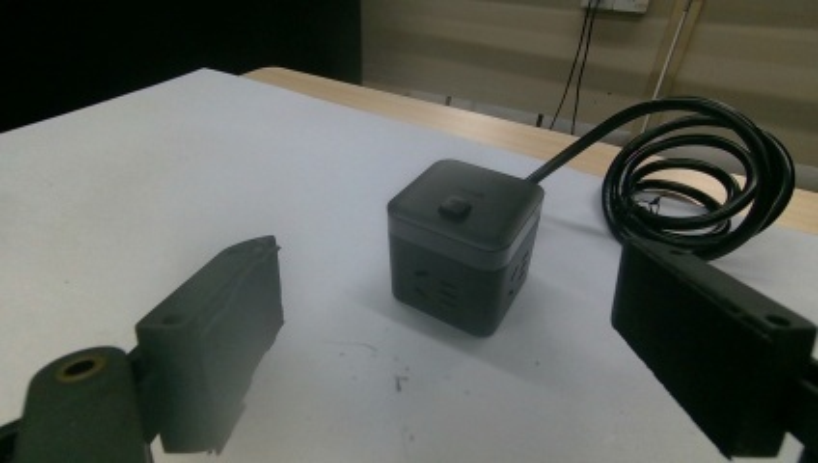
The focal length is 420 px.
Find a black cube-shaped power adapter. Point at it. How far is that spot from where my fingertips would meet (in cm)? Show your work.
Where the fingertips would meet: at (441, 255), depth ≈ 11.2 cm
Black cube-shaped power adapter: at (463, 213), depth ≈ 18.1 cm
Ahead = object depth - fingertip depth = 18.1 - 11.2 = 6.9 cm
Right of the fingertips ≈ 1.5 cm
Down from the fingertips ≈ -1.4 cm
Distance = √(ahead² + right² + down²) = √(6.9² + 1.5² + (-1.4)²) = 7.2 cm
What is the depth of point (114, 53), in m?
0.69
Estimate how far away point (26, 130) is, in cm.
40.0
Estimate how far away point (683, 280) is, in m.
0.08
